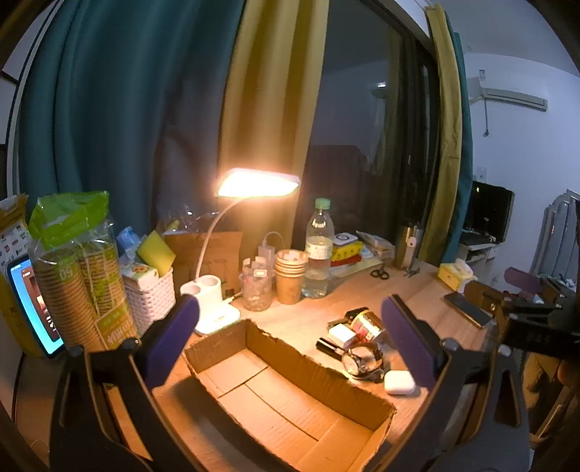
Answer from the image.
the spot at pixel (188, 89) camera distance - 369mm.
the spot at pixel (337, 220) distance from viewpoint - 995mm.
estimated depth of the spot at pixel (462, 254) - 1044mm.
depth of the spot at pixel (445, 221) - 1064mm.
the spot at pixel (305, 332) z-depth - 405mm.
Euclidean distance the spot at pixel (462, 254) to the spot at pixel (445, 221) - 245mm.
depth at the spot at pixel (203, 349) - 276mm.
